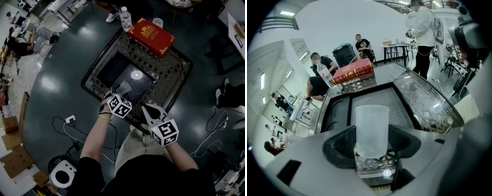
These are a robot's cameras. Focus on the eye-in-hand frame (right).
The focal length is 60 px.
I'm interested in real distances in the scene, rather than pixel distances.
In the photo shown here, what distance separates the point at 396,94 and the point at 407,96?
57 mm

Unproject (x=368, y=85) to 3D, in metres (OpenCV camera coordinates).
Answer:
(-0.009, -0.072, 0.327)

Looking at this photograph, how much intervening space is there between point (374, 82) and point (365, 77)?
7.6 cm

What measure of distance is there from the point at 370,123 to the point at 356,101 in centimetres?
17.8

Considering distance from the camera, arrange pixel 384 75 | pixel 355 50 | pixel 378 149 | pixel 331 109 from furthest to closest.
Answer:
1. pixel 355 50
2. pixel 384 75
3. pixel 331 109
4. pixel 378 149

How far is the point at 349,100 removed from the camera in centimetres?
23.2

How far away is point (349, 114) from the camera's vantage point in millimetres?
195

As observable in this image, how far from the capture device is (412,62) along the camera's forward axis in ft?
5.76

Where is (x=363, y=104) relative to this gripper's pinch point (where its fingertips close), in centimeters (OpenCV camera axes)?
(-3.2, -2.6, 11.4)

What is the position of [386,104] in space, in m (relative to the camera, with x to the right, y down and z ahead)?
(0.059, 0.025, 0.197)

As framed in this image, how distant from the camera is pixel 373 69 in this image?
0.32m

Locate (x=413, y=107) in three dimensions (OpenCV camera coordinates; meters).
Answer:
(0.155, 0.036, 0.179)

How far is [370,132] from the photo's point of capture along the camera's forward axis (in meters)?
0.07

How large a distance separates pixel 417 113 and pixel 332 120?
302 mm

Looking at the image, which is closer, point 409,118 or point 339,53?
point 409,118

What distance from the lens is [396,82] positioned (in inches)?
11.15

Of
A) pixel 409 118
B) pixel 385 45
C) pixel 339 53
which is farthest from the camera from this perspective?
pixel 339 53

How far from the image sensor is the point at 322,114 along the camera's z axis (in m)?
0.25

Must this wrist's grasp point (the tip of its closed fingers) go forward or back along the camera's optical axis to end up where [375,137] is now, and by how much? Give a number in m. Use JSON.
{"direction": "back", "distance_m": 0.040}

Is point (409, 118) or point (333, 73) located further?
point (333, 73)

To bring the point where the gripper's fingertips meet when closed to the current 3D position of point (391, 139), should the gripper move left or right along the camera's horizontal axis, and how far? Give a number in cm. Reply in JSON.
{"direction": "right", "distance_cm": 2.4}

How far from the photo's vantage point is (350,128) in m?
0.07

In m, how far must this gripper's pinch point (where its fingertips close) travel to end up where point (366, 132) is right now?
0.04

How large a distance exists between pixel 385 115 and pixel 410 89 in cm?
22.5

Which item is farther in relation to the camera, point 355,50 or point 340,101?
point 355,50

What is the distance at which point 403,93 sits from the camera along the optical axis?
0.746ft
